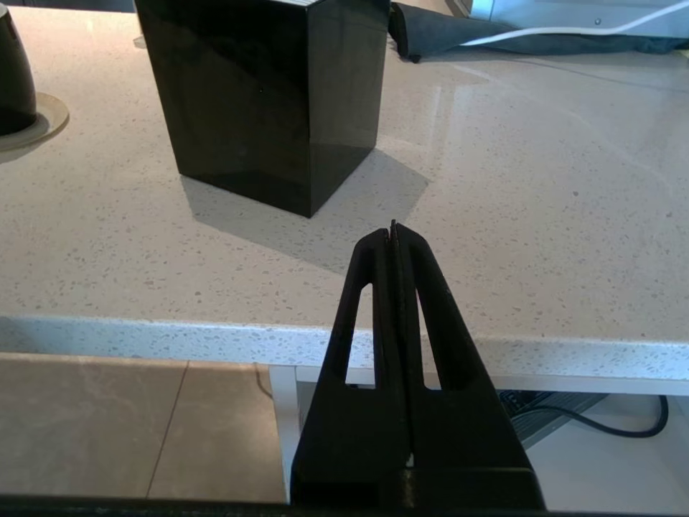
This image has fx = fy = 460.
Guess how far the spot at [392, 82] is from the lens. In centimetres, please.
53.9cm
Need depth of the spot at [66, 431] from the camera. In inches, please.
43.3in
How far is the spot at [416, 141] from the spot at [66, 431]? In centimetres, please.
111.1cm
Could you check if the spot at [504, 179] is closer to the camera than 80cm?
Yep
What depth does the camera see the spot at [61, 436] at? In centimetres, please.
109.0cm
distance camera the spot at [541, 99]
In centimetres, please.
52.6cm
